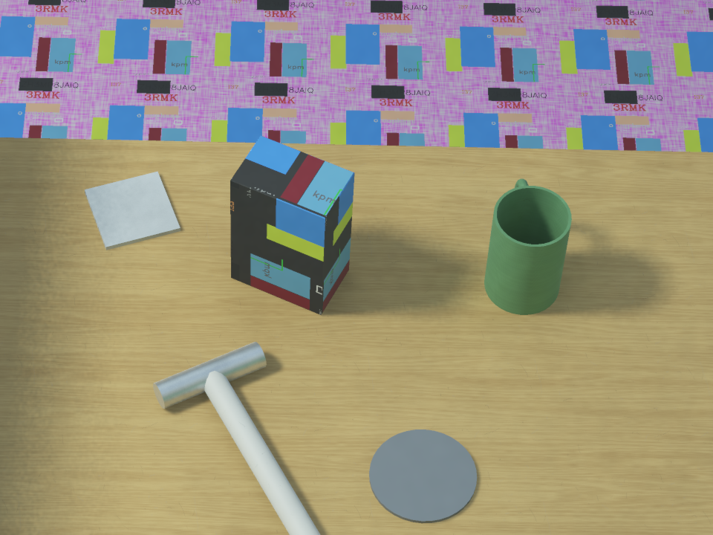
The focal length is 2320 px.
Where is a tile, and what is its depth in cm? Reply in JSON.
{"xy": [132, 210], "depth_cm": 239.4}
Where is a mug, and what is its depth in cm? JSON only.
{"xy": [521, 264], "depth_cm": 227.5}
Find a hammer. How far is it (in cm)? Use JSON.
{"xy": [240, 425], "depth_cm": 221.6}
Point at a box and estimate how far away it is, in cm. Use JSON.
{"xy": [290, 224], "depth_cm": 223.7}
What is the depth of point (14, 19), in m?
3.595
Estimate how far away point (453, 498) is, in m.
2.201
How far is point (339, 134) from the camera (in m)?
3.478
